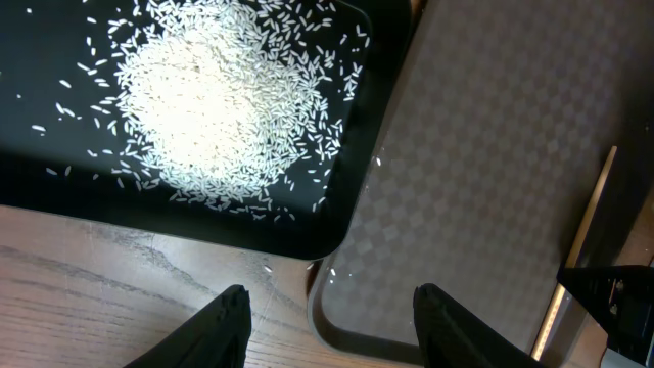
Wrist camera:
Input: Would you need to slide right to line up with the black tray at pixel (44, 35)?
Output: No
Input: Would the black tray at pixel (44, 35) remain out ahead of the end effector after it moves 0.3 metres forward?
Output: No
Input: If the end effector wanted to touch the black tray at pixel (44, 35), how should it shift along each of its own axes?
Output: Left 0.164 metres; up 0.066 metres; forward 0.137 metres
